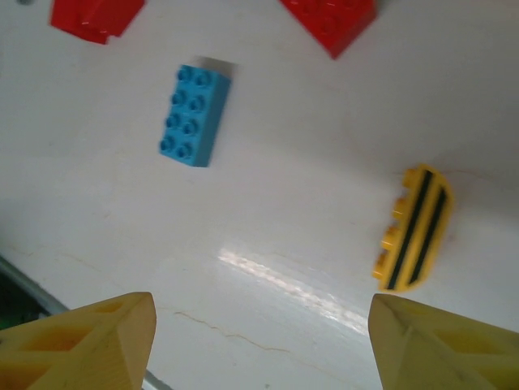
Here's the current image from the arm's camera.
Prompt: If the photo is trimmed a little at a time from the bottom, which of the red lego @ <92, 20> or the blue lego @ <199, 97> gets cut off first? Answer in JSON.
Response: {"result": "the blue lego"}

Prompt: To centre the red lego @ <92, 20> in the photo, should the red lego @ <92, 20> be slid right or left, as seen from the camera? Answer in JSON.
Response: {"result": "right"}

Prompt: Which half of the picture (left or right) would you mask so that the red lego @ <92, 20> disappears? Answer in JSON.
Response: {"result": "left"}

